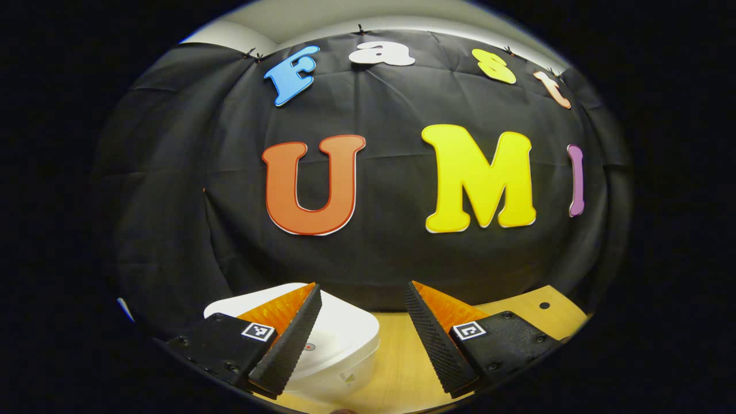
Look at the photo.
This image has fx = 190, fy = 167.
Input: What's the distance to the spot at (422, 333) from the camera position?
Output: Roughly 8.7 cm from the viewpoint.
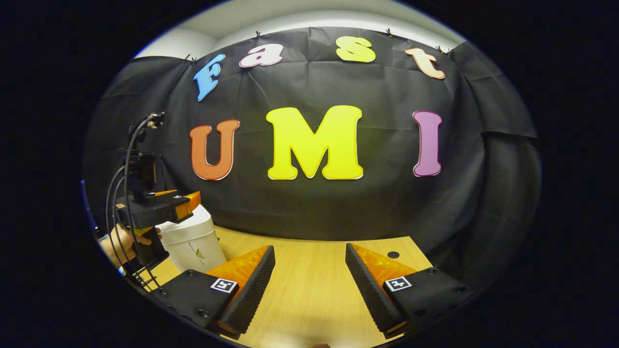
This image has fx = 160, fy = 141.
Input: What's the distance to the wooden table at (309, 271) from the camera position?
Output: Roughly 50.6 cm from the viewpoint.
